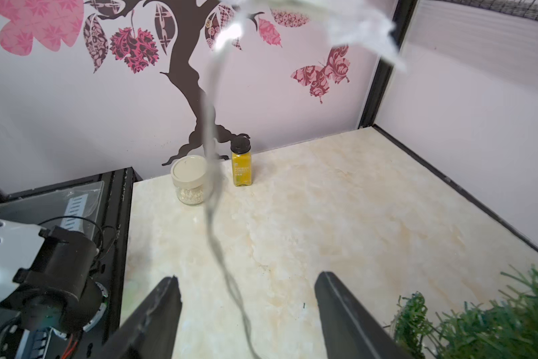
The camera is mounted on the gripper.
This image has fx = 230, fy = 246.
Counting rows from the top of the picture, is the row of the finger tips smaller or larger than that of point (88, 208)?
larger

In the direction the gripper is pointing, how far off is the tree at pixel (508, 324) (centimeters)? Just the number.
3.0

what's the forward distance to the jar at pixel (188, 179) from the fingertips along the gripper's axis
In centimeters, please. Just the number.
33.9

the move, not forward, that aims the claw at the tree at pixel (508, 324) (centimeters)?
right by 17.6 / down by 7.4

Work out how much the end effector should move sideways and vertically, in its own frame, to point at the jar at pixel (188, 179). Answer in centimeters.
left by 12.8 / down by 15.4

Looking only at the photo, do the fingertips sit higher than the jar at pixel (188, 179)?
no

